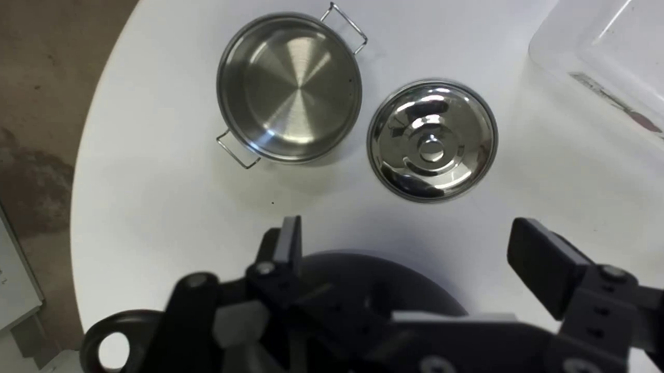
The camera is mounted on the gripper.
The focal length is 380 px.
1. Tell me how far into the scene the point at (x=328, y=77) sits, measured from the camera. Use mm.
284
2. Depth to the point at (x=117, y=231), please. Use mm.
370
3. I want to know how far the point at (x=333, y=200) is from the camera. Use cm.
32
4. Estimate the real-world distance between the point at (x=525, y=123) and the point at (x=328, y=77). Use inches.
6
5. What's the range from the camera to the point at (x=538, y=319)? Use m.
0.33
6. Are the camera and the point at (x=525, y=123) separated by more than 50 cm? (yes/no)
No
